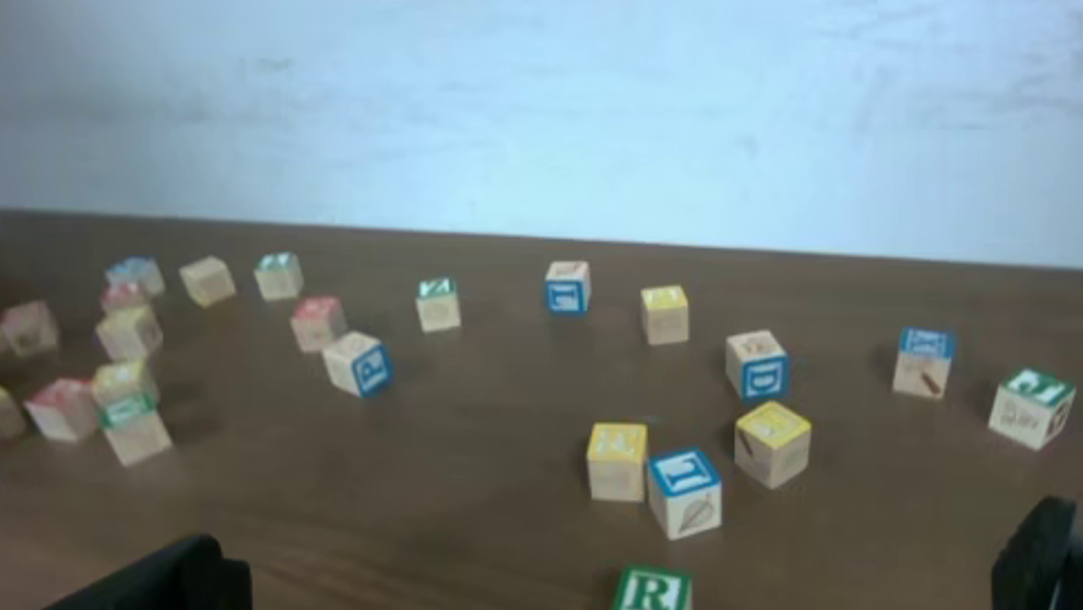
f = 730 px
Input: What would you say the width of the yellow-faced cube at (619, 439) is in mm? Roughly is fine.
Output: 30 millimetres
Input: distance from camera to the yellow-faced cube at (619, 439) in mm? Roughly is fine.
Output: 403 millimetres
